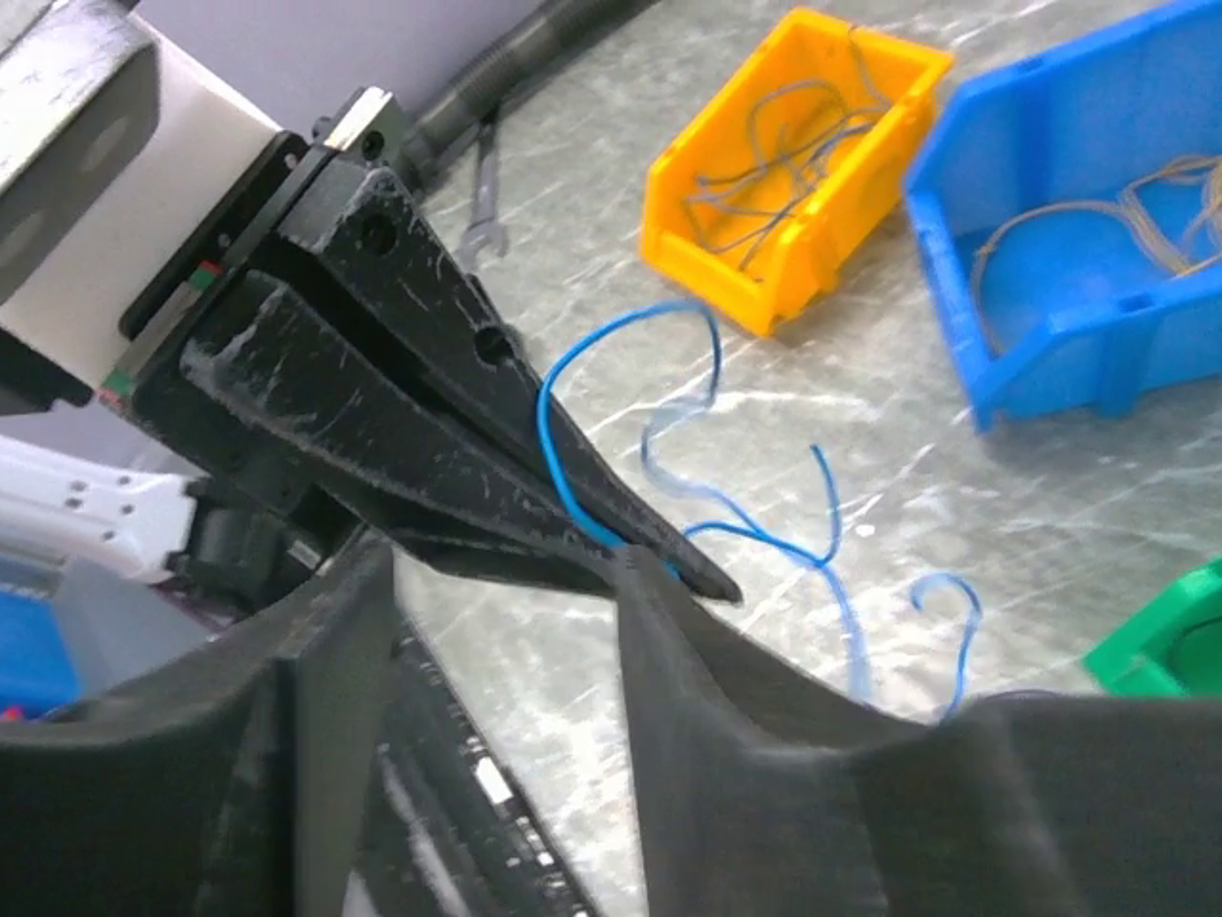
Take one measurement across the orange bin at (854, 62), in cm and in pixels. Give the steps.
Actual size ≈ 13.0 cm
Edges: (716, 98), (881, 219)
Size in the image = √((881 − 716)² + (219 − 98)²) = 205 px
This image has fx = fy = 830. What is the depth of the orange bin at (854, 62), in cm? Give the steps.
Distance = focal length × actual size / size in the image = 830 × 13.0 / 205 = 52.6 cm
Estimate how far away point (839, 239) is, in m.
0.504
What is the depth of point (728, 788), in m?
0.062
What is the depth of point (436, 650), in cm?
57.7
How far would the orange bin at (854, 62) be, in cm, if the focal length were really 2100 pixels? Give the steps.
Distance = focal length × actual size / size in the image = 2100 × 13.0 / 205 = 133.2 cm
